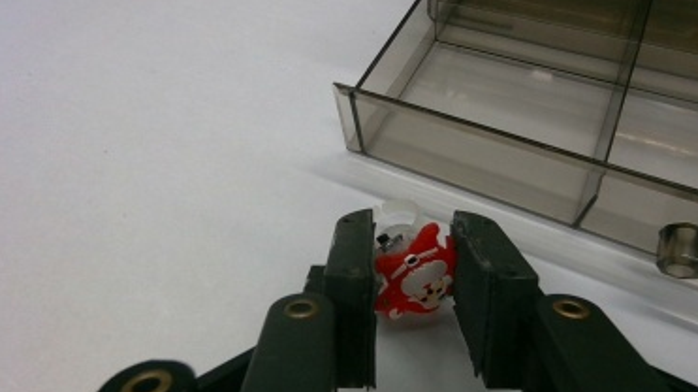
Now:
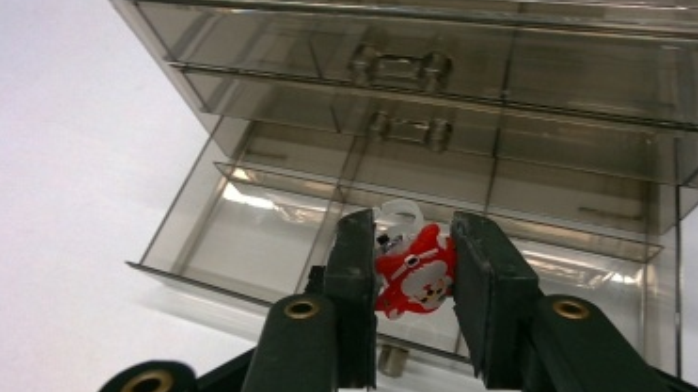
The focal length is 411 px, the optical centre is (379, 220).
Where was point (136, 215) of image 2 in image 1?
[299, 69]
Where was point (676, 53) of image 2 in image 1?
out of view
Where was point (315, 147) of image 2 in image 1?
[551, 22]
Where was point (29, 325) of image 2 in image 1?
[148, 176]
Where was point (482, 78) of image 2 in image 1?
out of view
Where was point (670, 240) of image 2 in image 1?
out of view
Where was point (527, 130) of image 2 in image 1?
out of view
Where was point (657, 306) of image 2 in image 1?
out of view
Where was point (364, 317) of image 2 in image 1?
on the gripper
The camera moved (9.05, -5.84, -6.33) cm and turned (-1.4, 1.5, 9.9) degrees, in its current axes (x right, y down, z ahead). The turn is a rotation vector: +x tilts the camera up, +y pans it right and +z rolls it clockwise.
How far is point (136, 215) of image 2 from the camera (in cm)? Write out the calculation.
Match in image 1: (299, 69)
Lens distortion: small
Corrected for the turn = (299, 69) rotated by (1.4, -1.5, -9.9) degrees = (261, 74)
Parallax in y = 74 − 215 = -141 px
Pixels from centre = 74 − 220 = -146 px
Depth = (focal length × move down − pixels from centre × move ahead) ÷ parallax = (411 × (-5.84) − (-146) × (-6.33)) ÷ (-141) = (-2400.24 − 924.18) ÷ (-141) = -3324.42 ÷ (-141) = 23.6 cm
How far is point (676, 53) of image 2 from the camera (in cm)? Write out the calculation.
Match in image 1: out of view, so can't triangulate
Estimated depth ≈ 11.1 cm
